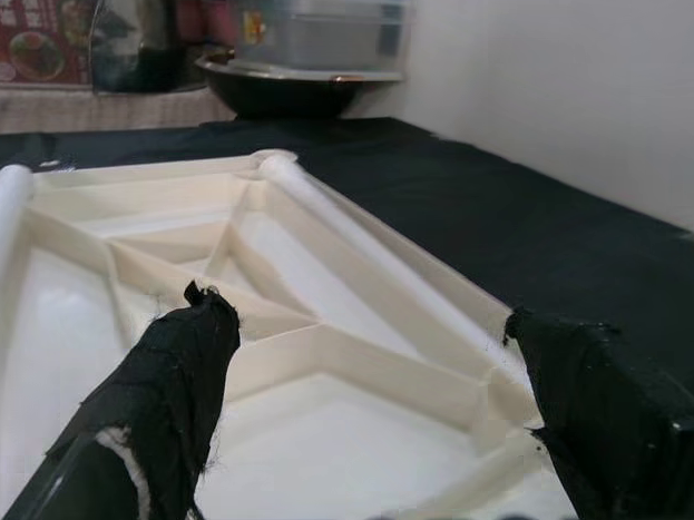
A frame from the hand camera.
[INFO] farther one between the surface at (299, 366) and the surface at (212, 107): The surface at (212, 107)
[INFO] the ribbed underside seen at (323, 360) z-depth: 28.8 centimeters
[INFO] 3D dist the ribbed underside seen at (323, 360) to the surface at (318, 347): 0.8 centimeters
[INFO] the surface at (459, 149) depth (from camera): 80.8 centimeters
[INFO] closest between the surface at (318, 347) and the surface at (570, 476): The surface at (570, 476)
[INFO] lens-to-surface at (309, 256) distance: 40.5 centimeters
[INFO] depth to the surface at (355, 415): 26.0 centimeters
